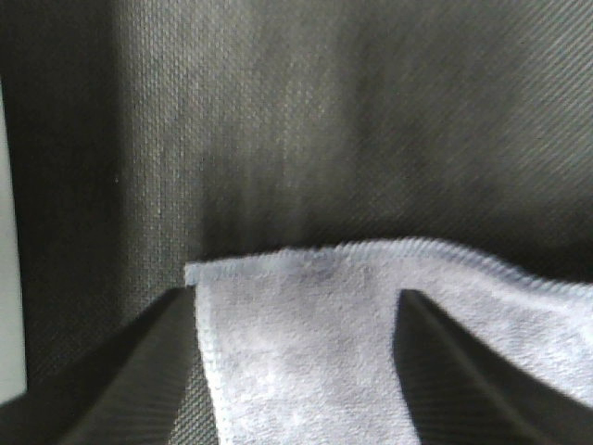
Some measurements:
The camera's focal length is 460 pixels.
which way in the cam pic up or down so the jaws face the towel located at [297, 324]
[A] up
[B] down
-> [B]
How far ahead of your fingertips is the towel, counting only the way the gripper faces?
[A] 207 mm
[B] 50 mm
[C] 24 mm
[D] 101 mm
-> [C]
